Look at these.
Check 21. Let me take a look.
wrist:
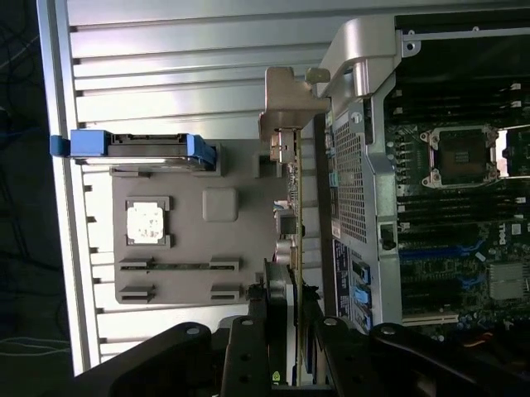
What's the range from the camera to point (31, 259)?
I'd say 1228 mm.
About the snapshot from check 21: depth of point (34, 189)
It's about 1221 mm away.
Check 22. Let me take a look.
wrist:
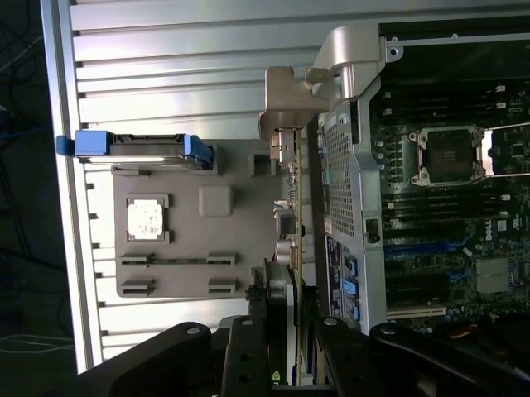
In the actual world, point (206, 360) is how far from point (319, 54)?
Close to 288 mm.
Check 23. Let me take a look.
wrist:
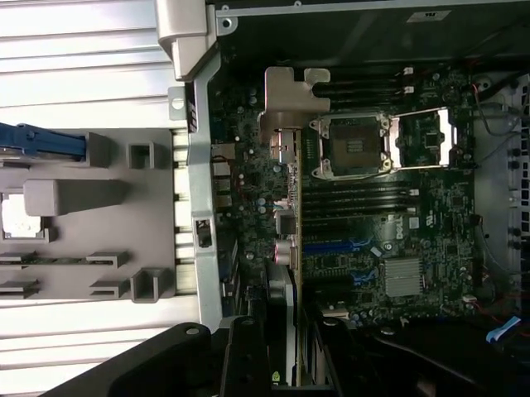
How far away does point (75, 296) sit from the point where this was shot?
Somewhere near 397 mm.
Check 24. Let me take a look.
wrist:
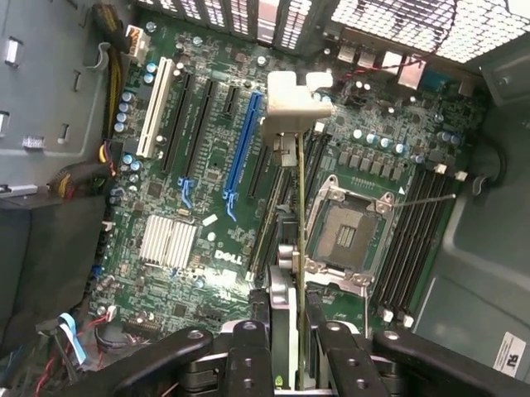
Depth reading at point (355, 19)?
Its depth is about 239 mm.
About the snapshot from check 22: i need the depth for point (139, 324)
Roughly 443 mm.
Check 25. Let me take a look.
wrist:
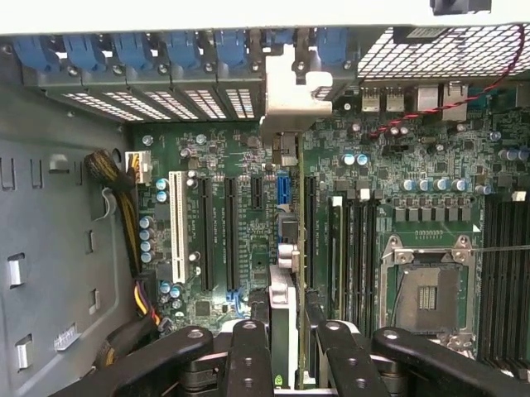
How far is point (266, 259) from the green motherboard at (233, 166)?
Somewhere around 79 mm.
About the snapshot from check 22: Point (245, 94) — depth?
Somewhere near 427 mm.
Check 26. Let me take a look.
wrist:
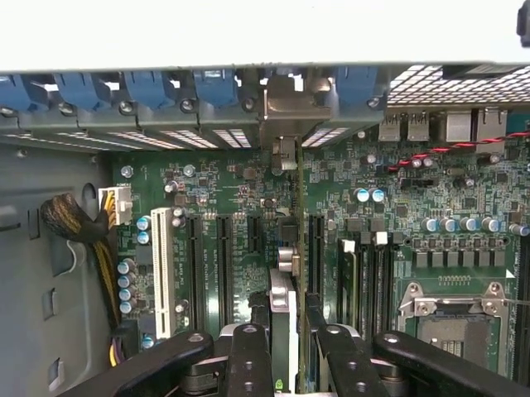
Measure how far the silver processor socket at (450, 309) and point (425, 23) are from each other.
About 214 mm.
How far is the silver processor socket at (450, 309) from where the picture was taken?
The depth is 221 mm.
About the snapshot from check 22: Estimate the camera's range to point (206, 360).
Roughly 98 mm from the viewpoint.
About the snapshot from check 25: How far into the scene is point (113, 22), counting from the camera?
102 mm.
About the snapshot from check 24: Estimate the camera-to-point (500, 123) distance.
I'd estimate 278 mm.
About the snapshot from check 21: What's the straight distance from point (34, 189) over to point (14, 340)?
602 mm or so.
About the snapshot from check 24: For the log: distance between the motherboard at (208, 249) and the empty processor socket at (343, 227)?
Looks like 128 mm.
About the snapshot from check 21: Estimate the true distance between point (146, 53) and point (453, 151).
Estimated: 401 mm.
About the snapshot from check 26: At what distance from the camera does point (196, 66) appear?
It's roughly 67 mm from the lens.
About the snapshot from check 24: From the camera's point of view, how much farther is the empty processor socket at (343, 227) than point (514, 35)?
About 100 mm further away.
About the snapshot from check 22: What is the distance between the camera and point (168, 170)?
394 mm from the camera.
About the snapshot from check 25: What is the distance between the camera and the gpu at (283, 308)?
Roughly 130 mm from the viewpoint.
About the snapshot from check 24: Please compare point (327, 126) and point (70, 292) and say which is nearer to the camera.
Looks like point (70, 292).
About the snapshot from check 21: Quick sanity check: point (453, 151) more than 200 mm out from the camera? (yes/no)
Yes
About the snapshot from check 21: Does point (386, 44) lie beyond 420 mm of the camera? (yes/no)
No
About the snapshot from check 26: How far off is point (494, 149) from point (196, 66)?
Roughly 189 mm in a straight line.
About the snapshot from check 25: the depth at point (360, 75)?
Estimated at 208 mm.
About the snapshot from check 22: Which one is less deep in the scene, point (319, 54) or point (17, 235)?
That would be point (319, 54).
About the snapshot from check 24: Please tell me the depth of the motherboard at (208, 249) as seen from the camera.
Its depth is about 304 mm.
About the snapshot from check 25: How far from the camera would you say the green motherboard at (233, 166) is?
254 mm or so.
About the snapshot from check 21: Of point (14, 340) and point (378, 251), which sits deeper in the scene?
That would be point (14, 340).
